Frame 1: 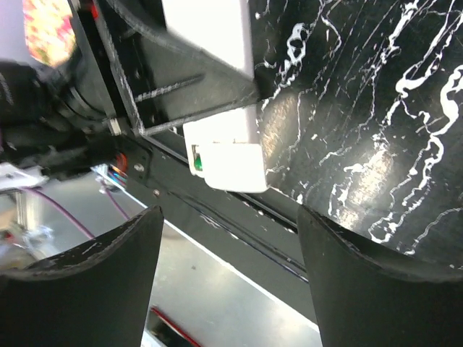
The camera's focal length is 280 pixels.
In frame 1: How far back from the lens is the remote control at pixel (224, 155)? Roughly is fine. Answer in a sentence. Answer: Looking through the camera, the remote control at pixel (224, 155) is about 190 mm away.
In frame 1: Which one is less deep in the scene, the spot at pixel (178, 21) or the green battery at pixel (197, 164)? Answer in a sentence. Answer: Of the spot at pixel (178, 21) and the green battery at pixel (197, 164), the one in front from the camera's view is the spot at pixel (178, 21).
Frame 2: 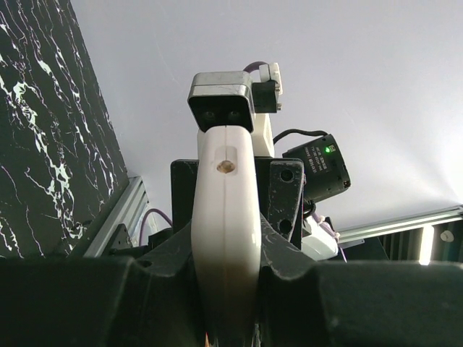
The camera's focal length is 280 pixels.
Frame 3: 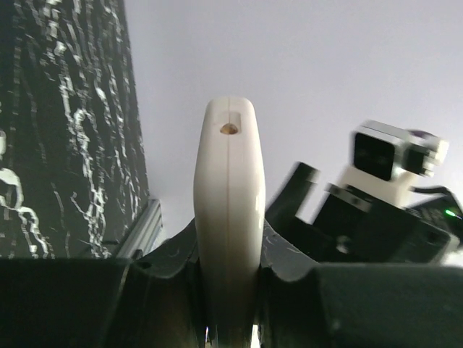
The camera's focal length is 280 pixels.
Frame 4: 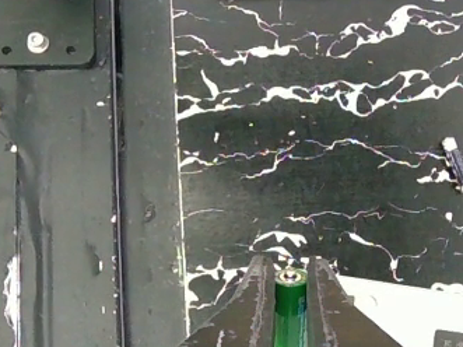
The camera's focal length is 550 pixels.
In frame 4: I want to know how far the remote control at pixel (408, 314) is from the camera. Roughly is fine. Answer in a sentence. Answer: Measured from the camera, the remote control at pixel (408, 314) is 145 mm away.
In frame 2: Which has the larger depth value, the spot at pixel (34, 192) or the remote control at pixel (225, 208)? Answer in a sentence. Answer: Of the spot at pixel (34, 192) and the remote control at pixel (225, 208), the more distant from the viewpoint is the spot at pixel (34, 192).
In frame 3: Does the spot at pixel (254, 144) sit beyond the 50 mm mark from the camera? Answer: Yes
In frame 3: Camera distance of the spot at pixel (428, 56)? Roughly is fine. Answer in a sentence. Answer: Looking through the camera, the spot at pixel (428, 56) is about 639 mm away.
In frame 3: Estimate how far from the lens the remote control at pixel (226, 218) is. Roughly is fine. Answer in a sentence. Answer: The remote control at pixel (226, 218) has a depth from the camera of 67 mm.
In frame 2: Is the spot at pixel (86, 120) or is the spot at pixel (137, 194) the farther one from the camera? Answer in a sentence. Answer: Between the spot at pixel (137, 194) and the spot at pixel (86, 120), the one that lies farther from the camera is the spot at pixel (137, 194).
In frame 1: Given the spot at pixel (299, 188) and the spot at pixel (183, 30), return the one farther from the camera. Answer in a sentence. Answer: Between the spot at pixel (299, 188) and the spot at pixel (183, 30), the more distant from the lens is the spot at pixel (299, 188).
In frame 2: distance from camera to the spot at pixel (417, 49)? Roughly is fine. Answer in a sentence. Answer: The camera is separated from the spot at pixel (417, 49) by 660 mm.
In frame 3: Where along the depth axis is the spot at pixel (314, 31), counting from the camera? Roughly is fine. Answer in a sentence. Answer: Relative to the camera, the spot at pixel (314, 31) sits at a depth of 622 mm.
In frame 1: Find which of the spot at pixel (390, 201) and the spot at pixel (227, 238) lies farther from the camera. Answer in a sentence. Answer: Of the spot at pixel (390, 201) and the spot at pixel (227, 238), the one farther from the camera is the spot at pixel (227, 238).
